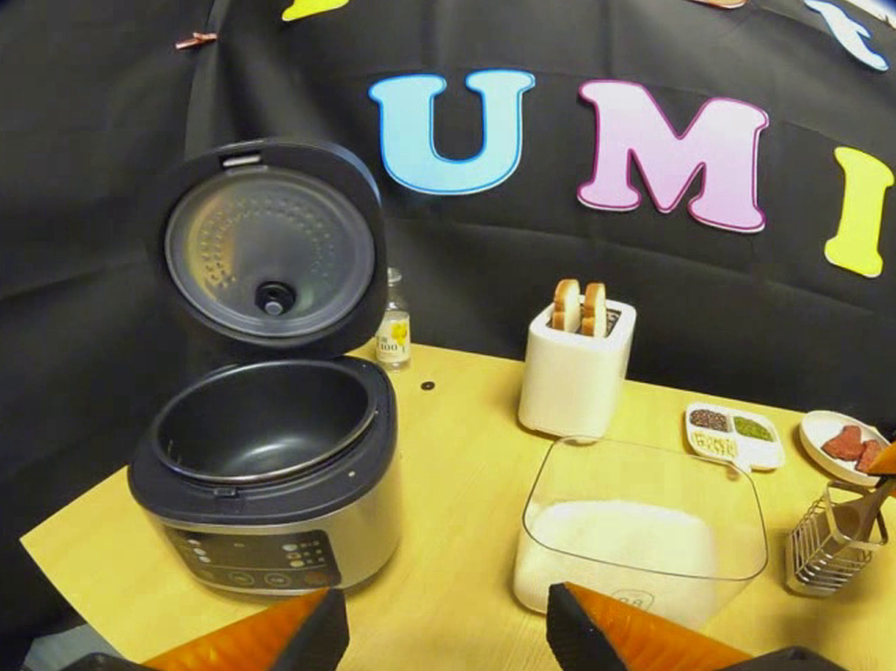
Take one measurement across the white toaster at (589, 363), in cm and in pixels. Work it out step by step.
Physical span ≈ 13.0 cm
Edge pixels: (525, 351), (626, 370)
Apparent span = √((626 − 525)² + (370 − 351)²) = 103 px
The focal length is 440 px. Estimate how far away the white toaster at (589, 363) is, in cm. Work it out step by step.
Depth = focal length × physical span ÷ apparent span = 440 × 13.0 ÷ 103 = 55.5 cm
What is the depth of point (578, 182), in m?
0.677
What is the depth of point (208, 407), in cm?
40.4
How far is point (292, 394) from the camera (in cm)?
44.9
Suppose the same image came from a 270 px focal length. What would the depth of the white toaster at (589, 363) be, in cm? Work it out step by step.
Depth = focal length × physical span ÷ apparent span = 270 × 13.0 ÷ 103 = 34.1 cm
